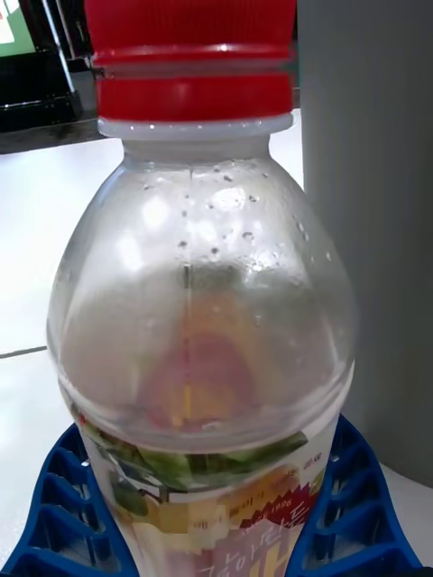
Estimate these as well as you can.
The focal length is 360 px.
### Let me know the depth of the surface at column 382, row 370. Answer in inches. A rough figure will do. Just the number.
6

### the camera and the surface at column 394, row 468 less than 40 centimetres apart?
Yes.

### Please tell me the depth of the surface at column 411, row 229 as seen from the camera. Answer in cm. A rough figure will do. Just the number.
11

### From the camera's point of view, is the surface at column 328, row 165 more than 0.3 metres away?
No.

